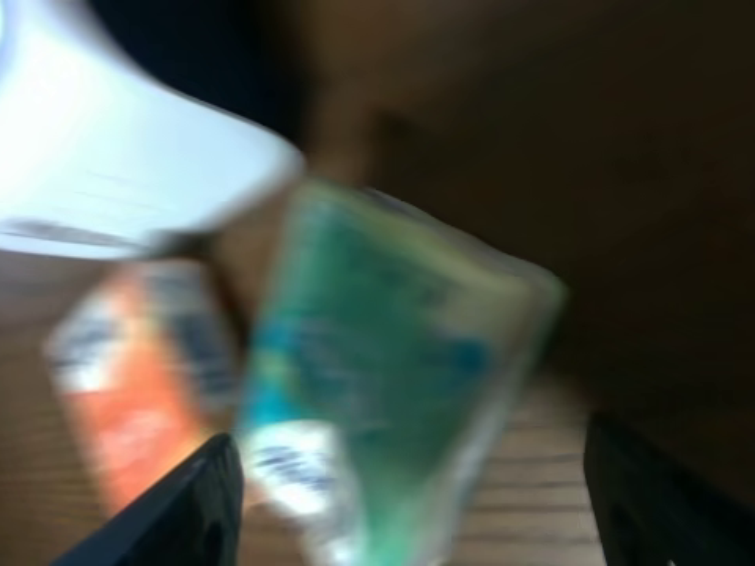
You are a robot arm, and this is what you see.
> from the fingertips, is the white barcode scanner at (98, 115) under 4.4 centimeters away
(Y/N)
N.
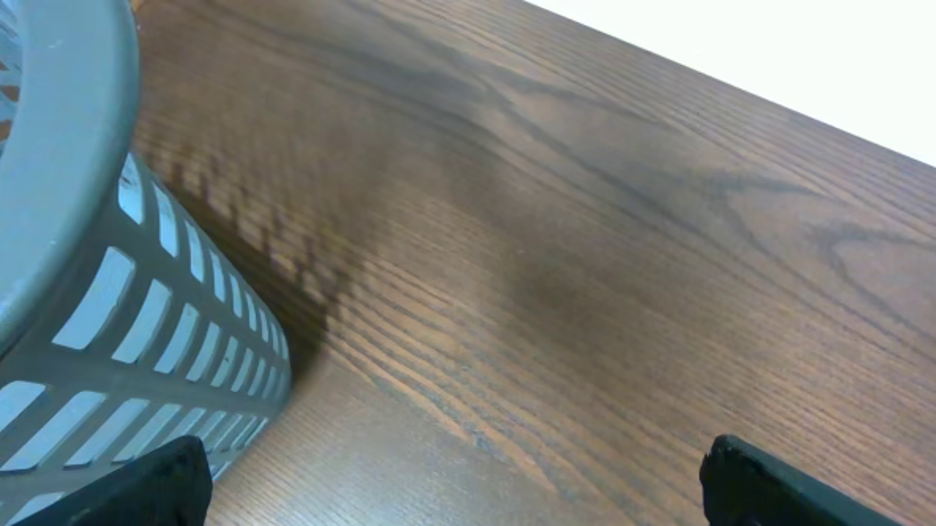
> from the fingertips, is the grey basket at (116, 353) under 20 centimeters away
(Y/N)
Y.
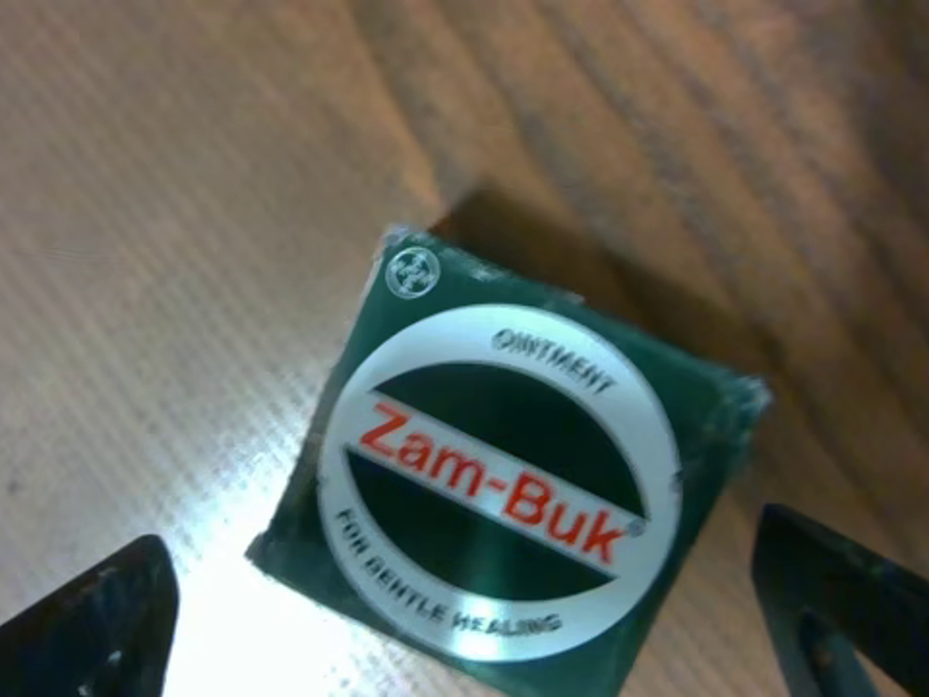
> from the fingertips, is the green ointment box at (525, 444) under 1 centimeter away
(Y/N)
N.
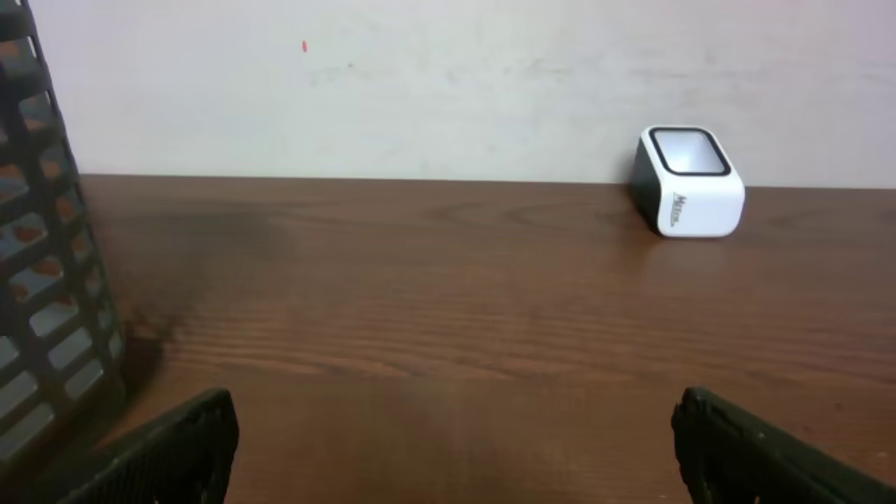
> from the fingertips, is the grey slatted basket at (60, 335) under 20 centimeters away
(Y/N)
N.
